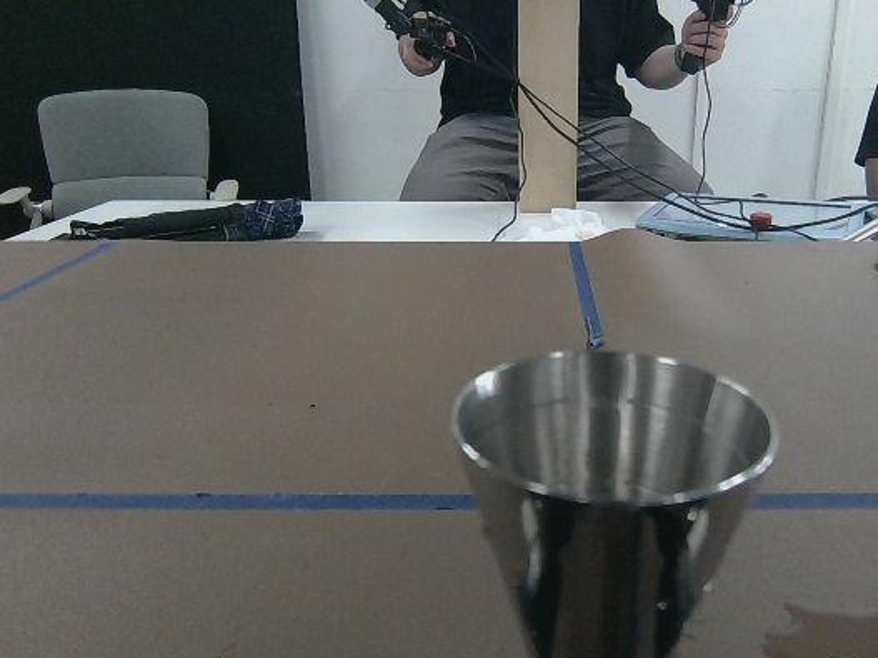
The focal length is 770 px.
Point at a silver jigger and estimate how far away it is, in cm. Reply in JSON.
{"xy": [612, 465], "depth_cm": 15.5}
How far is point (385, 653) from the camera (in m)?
0.227
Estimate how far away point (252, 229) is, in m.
1.070
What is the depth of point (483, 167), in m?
1.479
